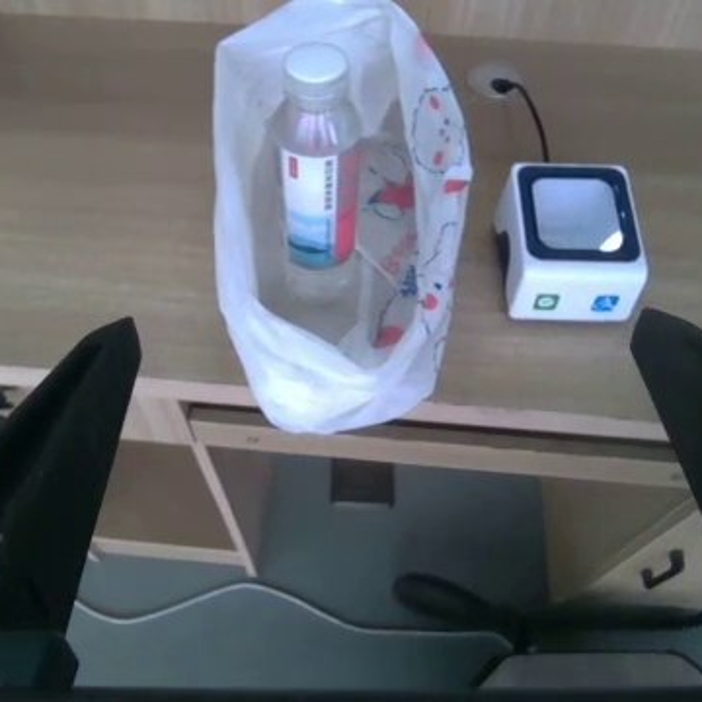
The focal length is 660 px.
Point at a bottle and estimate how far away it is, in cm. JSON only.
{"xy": [316, 127], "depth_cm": 37.5}
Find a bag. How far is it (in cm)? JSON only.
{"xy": [330, 389], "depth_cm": 40.6}
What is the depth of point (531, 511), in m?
1.135
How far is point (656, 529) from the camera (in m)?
0.708
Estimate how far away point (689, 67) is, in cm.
68.2
